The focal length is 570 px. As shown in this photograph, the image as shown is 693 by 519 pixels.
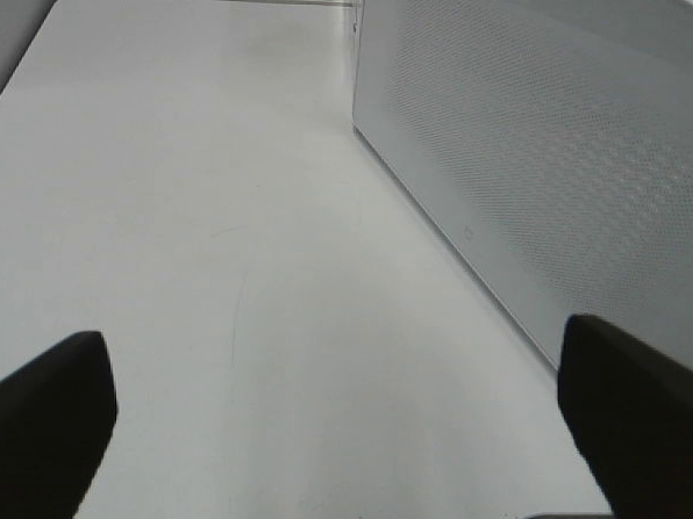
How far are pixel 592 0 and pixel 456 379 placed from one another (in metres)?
0.237

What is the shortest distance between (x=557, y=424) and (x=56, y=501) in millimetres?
333

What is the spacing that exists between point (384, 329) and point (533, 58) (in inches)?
7.86

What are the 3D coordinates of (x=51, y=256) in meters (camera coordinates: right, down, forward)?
(-0.220, -0.003, 0.429)

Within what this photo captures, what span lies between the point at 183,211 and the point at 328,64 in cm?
25.3

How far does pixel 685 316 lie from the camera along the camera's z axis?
11.15 inches

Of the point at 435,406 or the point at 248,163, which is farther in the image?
the point at 248,163

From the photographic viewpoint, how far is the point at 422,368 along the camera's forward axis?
1.278 ft

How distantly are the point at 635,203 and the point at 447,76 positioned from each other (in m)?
0.161

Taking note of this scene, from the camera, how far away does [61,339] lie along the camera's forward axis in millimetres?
385

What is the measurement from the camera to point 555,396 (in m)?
0.384

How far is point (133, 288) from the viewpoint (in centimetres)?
41.5

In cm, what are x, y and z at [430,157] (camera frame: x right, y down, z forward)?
(6.5, -7.9, 44.2)

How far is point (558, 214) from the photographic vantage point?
338 mm

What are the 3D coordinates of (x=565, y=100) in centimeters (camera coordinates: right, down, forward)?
(11.6, -8.5, 30.6)

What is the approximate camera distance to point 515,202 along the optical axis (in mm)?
369

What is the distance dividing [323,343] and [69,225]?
0.224 m

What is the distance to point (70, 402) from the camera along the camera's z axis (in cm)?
10.4

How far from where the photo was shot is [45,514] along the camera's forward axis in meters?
0.097

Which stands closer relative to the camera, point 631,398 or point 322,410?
point 631,398

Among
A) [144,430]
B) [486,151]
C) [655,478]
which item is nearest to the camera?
[655,478]

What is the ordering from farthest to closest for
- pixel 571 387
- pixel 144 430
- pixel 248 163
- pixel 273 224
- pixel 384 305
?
pixel 248 163
pixel 273 224
pixel 384 305
pixel 144 430
pixel 571 387

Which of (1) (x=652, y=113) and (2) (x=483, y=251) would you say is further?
(2) (x=483, y=251)
